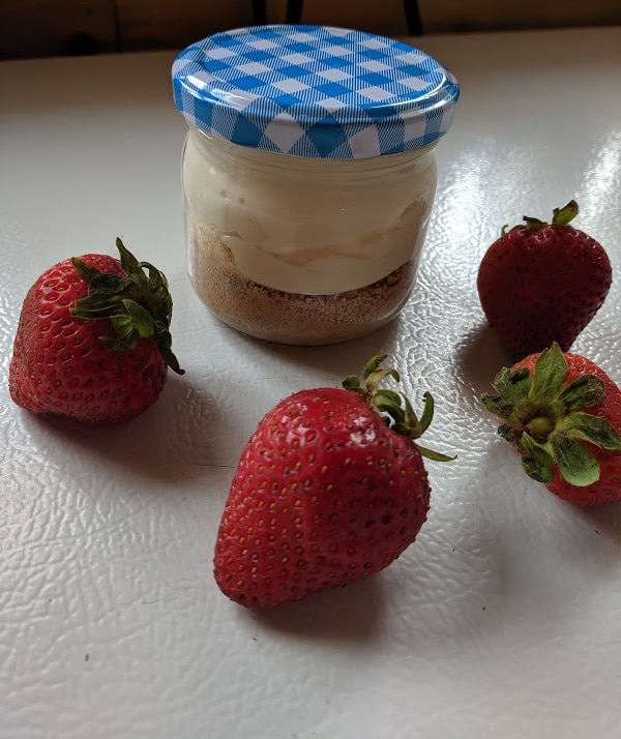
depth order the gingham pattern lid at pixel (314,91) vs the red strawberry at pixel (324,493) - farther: The gingham pattern lid.
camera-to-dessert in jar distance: 265 mm.
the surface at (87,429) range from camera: 275 mm.
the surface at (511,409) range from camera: 260 mm.
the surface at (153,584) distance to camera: 246 mm.
